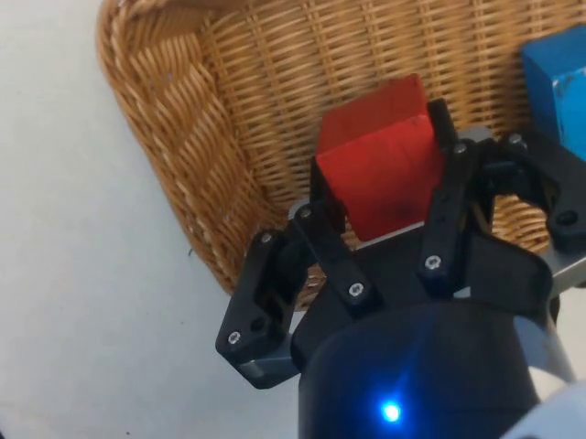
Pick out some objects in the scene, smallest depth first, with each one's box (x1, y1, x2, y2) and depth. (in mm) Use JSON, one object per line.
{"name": "blue cube", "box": [522, 26, 586, 159], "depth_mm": 242}
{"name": "wicker basket", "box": [98, 0, 586, 292], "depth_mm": 302}

